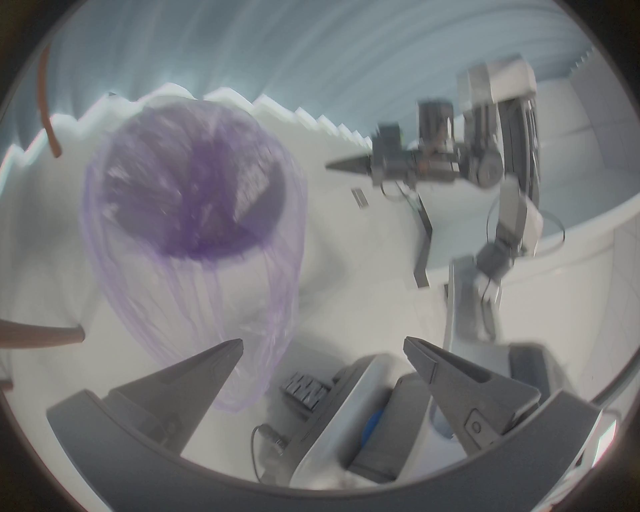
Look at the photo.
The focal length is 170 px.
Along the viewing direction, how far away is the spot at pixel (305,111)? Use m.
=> Around 0.73 meters.
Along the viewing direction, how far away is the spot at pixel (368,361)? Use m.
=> Around 0.30 meters.
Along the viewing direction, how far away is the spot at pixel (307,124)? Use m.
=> Around 0.78 meters.
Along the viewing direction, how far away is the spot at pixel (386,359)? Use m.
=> Around 0.32 meters.
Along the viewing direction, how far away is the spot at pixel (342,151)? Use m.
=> Around 0.90 meters.
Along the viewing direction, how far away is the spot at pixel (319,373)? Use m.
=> Around 0.46 meters.
